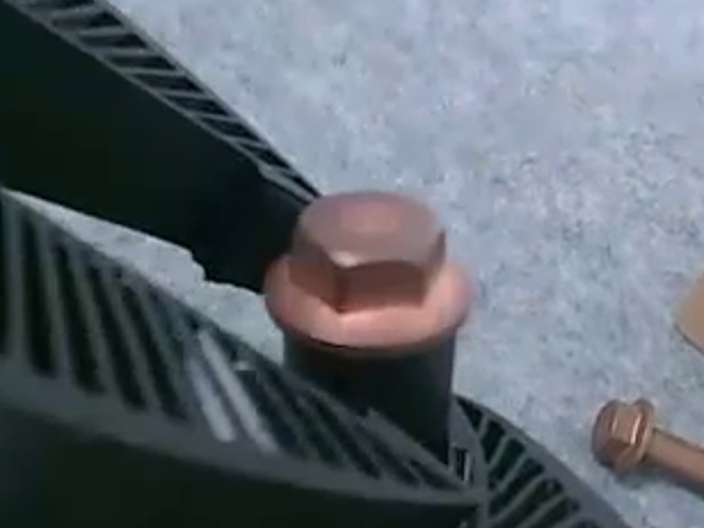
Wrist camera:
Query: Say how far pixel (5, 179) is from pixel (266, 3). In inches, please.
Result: 10.4
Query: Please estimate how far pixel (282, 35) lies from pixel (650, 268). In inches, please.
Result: 5.9
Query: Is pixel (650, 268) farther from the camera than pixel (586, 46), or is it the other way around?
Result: pixel (586, 46)
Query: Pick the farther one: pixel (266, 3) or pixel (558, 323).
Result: pixel (266, 3)
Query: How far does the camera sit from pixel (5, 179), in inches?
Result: 4.9
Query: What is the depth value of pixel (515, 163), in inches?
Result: 13.7
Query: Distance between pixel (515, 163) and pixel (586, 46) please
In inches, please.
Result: 3.8
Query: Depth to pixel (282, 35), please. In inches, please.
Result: 14.3
